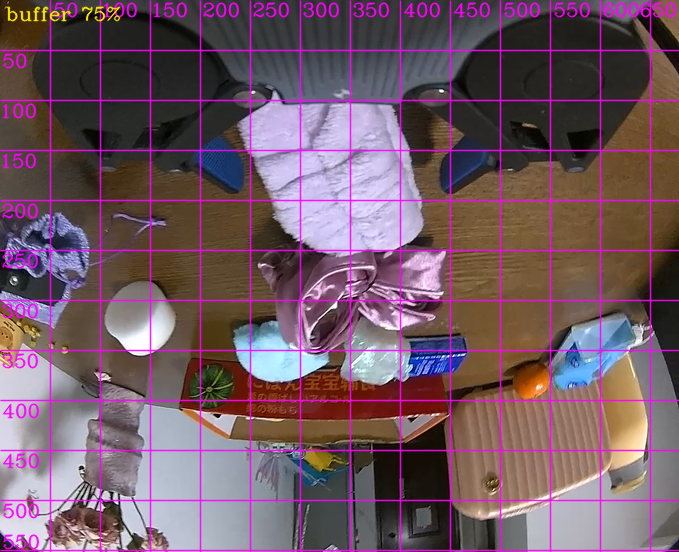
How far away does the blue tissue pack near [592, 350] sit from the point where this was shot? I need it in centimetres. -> About 29.7 centimeters.
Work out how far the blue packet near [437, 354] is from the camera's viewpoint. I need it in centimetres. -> I'd say 29.9 centimeters.
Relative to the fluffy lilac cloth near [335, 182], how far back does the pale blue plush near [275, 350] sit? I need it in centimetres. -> The pale blue plush near [275, 350] is 15.4 centimeters farther back.
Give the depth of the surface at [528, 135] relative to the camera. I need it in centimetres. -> The camera is 8.0 centimeters from the surface at [528, 135].
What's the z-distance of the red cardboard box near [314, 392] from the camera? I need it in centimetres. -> The red cardboard box near [314, 392] sits about 34.1 centimeters away.
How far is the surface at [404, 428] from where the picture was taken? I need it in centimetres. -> About 47.9 centimeters from the camera.
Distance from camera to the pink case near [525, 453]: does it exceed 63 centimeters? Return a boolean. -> false
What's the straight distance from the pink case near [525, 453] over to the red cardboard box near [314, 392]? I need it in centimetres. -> Around 36.0 centimeters, point to point.
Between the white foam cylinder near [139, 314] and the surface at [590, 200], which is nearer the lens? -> The surface at [590, 200] sits closer.
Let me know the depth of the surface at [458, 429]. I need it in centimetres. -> Somewhere near 44.5 centimeters.
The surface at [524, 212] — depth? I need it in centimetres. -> About 18.6 centimeters.
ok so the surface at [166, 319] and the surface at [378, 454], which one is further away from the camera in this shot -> The surface at [378, 454] is the farther one.
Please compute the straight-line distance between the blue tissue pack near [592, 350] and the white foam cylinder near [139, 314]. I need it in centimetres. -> Just about 48.7 centimeters.
